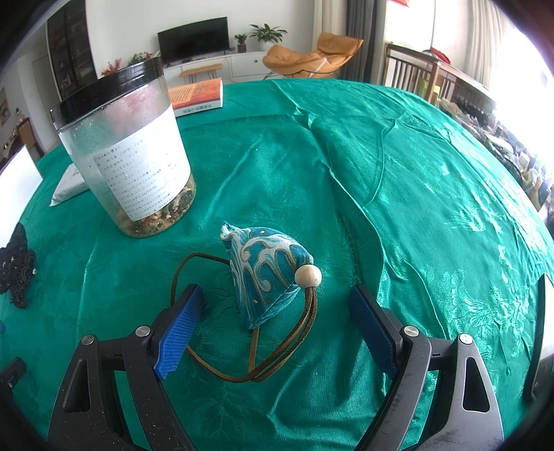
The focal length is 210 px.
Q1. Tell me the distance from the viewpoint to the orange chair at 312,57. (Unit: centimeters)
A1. 126.4 cm

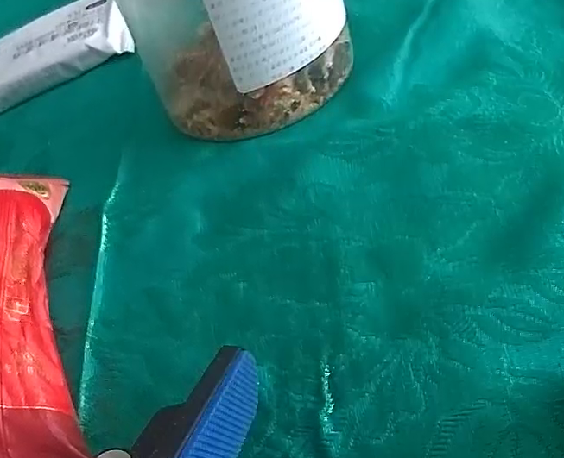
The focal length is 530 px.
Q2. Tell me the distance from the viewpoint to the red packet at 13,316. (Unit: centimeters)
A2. 14.2 cm

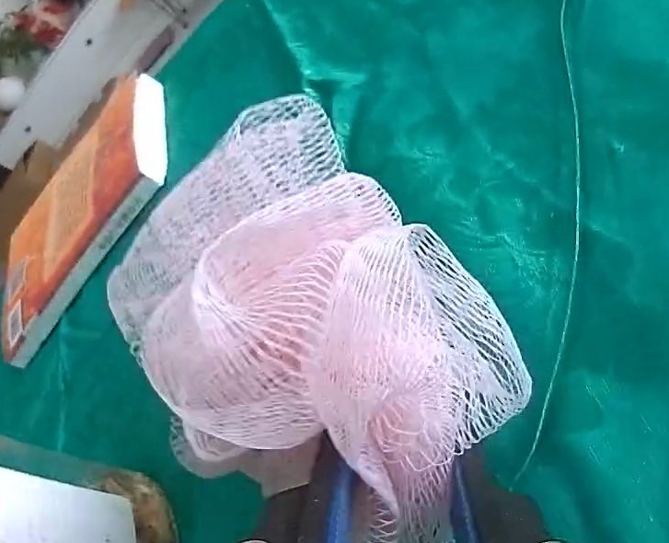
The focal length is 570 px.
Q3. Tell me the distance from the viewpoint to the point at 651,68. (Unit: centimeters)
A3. 13.5 cm

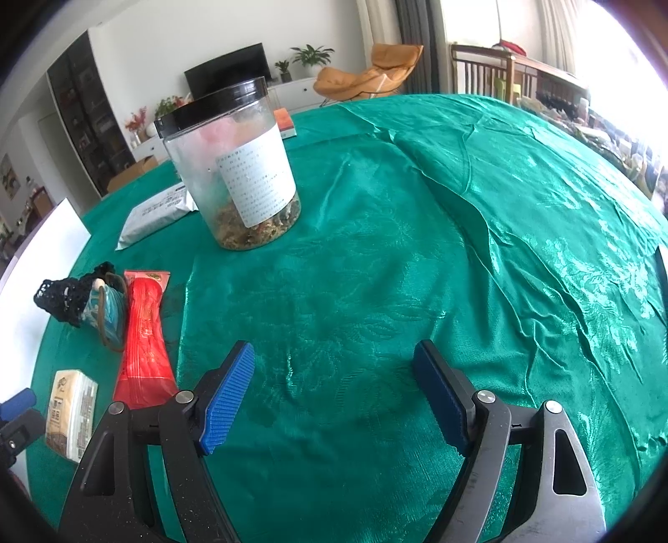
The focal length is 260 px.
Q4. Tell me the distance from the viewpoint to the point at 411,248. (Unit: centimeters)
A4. 16.2 cm

